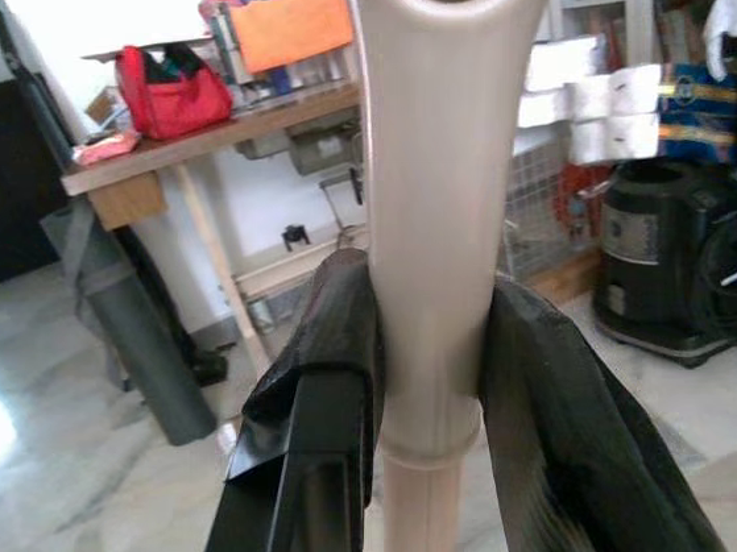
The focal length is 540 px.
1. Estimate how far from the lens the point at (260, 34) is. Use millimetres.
1148 millimetres
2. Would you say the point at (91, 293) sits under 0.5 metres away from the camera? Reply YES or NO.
NO
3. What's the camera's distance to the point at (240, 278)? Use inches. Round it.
59 inches
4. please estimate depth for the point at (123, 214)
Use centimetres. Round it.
106 centimetres
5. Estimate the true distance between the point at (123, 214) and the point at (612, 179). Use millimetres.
1004 millimetres
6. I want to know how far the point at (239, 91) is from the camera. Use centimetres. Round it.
122 centimetres
